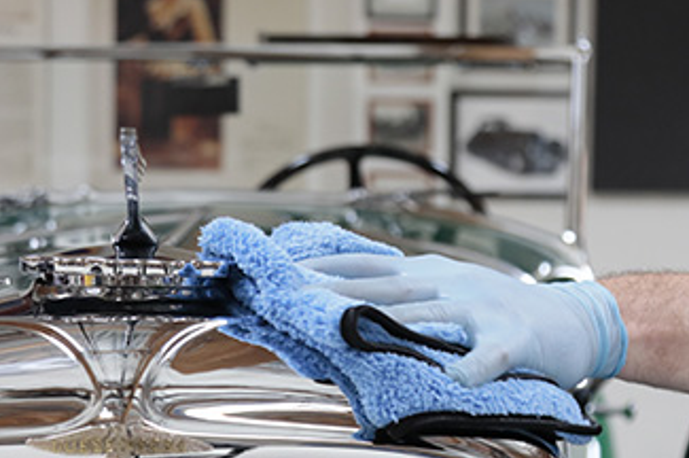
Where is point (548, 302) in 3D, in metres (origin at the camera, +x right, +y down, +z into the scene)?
(0.14, 0.05, 1.04)

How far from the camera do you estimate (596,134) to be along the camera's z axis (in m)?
5.23

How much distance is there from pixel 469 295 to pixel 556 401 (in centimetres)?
9

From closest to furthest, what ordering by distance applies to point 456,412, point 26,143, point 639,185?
point 456,412
point 26,143
point 639,185

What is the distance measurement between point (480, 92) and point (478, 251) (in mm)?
3212

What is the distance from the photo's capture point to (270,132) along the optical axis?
256 cm

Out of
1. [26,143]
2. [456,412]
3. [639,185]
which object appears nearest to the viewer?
[456,412]

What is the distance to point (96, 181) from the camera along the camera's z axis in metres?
2.56

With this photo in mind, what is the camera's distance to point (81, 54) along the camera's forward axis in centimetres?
232

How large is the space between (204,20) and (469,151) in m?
1.02

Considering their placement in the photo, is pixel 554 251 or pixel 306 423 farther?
pixel 554 251

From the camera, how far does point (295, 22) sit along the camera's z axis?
518 centimetres

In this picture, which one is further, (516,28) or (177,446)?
(516,28)

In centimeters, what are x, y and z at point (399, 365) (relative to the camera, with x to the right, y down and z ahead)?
(3, 9, 94)

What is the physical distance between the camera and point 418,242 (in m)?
1.86

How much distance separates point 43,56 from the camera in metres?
2.32

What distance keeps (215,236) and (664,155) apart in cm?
432

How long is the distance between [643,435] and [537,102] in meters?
1.23

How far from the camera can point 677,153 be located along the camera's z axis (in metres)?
5.23

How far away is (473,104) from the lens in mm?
5189

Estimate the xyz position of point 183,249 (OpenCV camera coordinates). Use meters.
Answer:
(-0.14, 0.02, 1.34)

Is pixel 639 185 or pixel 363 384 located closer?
pixel 363 384

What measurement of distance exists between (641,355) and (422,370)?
0.72ft
